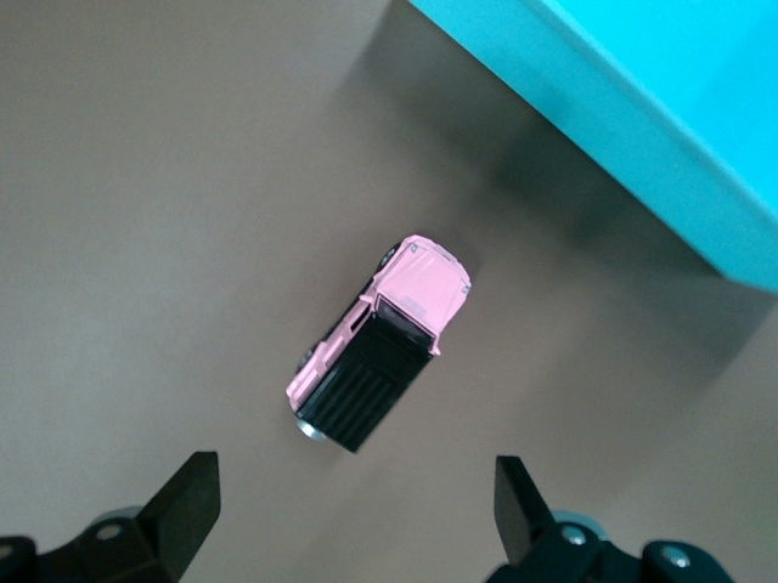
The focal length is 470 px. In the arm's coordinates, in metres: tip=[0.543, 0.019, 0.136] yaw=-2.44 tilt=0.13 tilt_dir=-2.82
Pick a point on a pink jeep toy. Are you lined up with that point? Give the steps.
Pink jeep toy: pixel (355, 373)
Spot straight below the gripper: (349, 375)
Error right in the image ≈ 0.003 m
Error up in the image ≈ 0.001 m
Image right, in the arm's axes = (cos(yaw), sin(yaw)) = (cos(-2.44), sin(-2.44)) = (-0.764, -0.645)
Image up, in the arm's axes = (-sin(yaw), cos(yaw)) = (0.645, -0.764)
Move = error right × image right + error up × image up = 0.003 × (-0.764, -0.645) + 0.001 × (0.645, -0.764) = (-0.002, -0.003) m
Target = tip + move = (0.543, 0.019) + (-0.002, -0.003) = (0.541, 0.016) m
Distance to move = √((-0.002)² + (-0.003)²) = 0.004 m
Lined up (within 0.02 m)? 0.004 < 0.02, so yes
